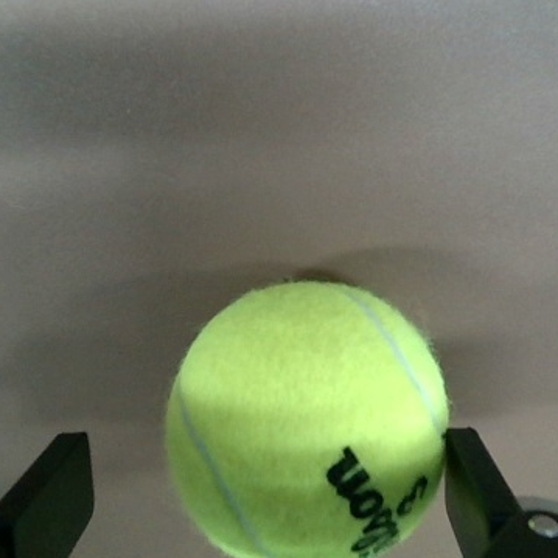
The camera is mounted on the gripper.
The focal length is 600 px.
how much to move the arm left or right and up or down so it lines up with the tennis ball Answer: 1.1 centimeters to the right, then 2.6 centimeters up
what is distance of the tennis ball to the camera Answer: 12.5 centimeters
